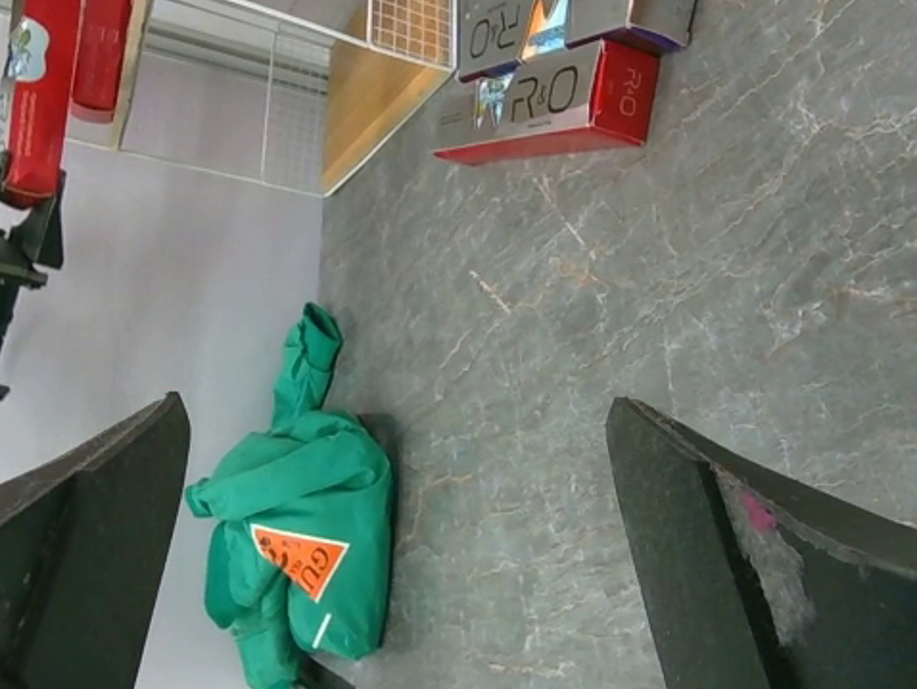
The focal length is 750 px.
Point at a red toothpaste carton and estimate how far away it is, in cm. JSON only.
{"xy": [584, 98], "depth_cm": 39.6}
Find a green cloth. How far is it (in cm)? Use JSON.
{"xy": [302, 492], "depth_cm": 61.1}
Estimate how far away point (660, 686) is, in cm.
35.1
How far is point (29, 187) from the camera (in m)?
0.577
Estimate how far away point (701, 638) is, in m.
0.104
